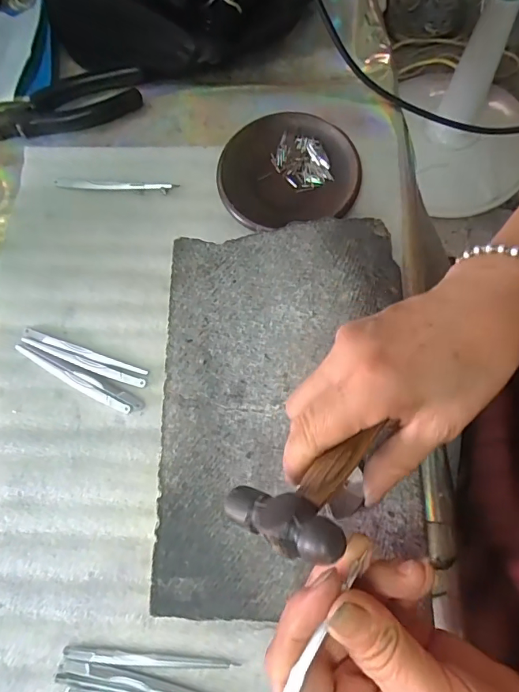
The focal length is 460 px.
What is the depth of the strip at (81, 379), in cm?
33.9
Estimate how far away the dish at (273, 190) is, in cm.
37.9
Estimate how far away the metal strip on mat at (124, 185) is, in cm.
38.5
